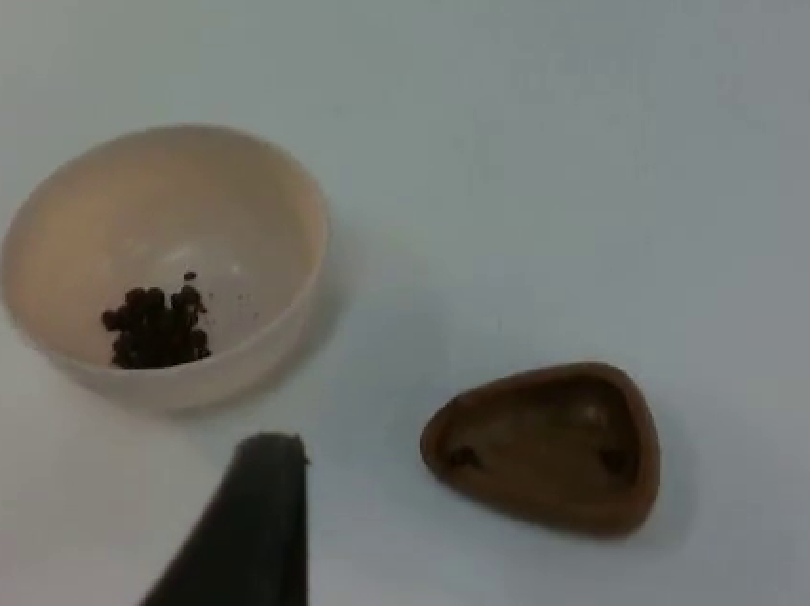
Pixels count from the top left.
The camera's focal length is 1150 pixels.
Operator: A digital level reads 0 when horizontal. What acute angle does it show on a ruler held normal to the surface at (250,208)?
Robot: 17°
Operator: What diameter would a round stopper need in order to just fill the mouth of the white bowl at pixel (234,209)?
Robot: 14 cm
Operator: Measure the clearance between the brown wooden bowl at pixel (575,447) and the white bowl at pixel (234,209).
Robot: 6 cm
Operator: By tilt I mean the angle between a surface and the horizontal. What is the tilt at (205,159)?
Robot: 76°
